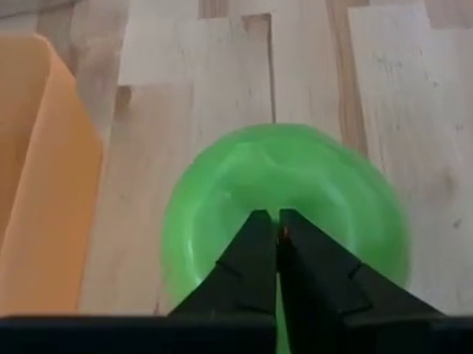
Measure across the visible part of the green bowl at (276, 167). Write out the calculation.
Physical size ≈ 7.1 cm
Edge pixels: (166, 217), (396, 200)
Size in the image = √((396 − 166)² + (217 − 200)²) = 231 px
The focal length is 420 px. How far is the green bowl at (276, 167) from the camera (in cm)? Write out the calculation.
Distance from the camera = focal length × physical size / size in the image = 420 × 7.1 / 231 = 12.9 cm
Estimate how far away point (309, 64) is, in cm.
23.0
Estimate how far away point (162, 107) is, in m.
0.23
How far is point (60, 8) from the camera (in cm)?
26.8
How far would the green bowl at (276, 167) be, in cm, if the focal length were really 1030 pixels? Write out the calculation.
Distance from the camera = focal length × physical size / size in the image = 1030 × 7.1 / 231 = 31.7 cm
